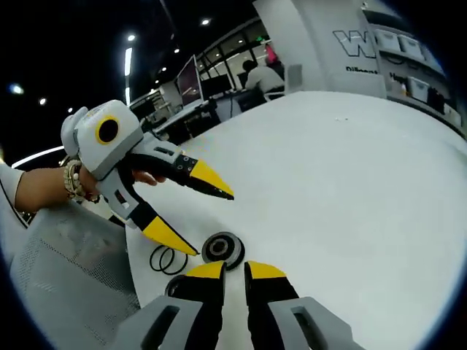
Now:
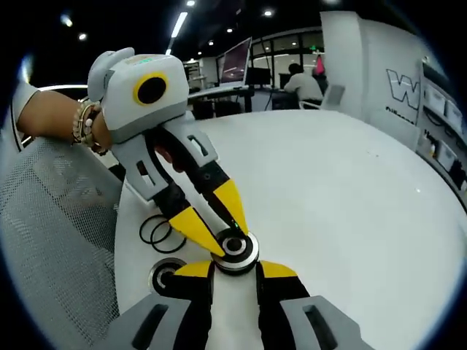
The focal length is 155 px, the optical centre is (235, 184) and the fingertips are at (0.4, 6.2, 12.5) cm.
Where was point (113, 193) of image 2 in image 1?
[120, 240]
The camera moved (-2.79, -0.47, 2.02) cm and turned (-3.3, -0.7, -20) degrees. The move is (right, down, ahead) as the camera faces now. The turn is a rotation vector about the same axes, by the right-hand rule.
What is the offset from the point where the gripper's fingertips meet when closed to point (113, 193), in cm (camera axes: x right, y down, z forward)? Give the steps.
Same point in image 1: (120, 240)
Lens distortion: too large to triangulate
Estimated depth: about 21.5 cm
Right of the camera: about -22.0 cm
Down from the camera: about 1.5 cm
Offset = (right, down, depth) - fingertips = (-22.0, 1.5, 21.5) - (0.4, 6.2, 12.5) = (-22.4, -4.7, 9.0) cm
Between the fingers? no
